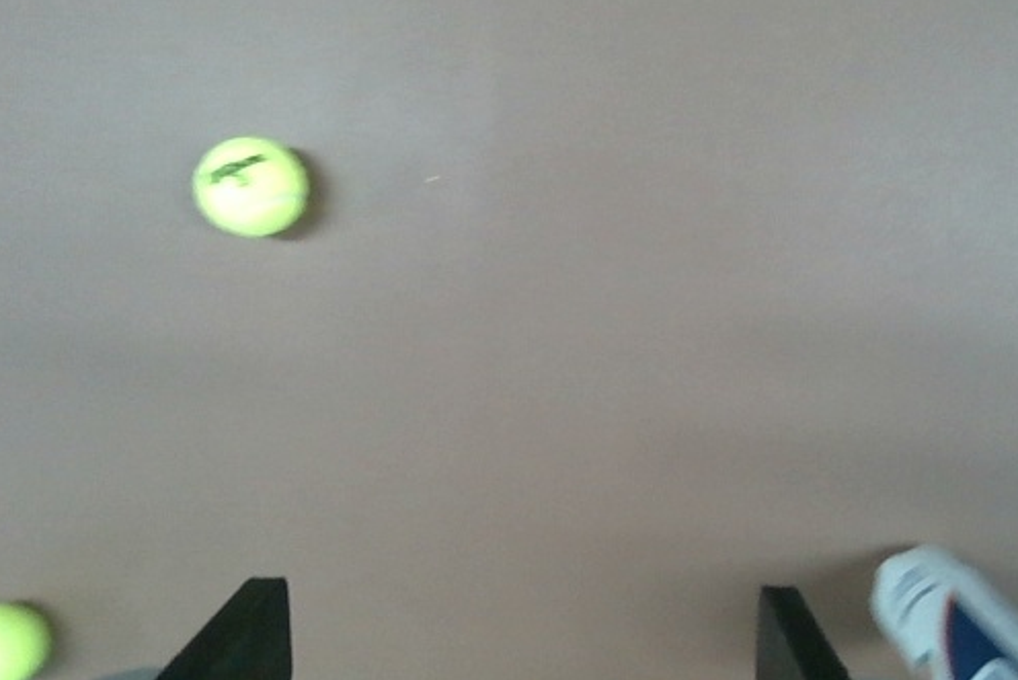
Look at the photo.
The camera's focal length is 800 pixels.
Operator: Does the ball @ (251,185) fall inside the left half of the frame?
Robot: yes
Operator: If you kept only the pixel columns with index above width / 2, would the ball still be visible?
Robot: no
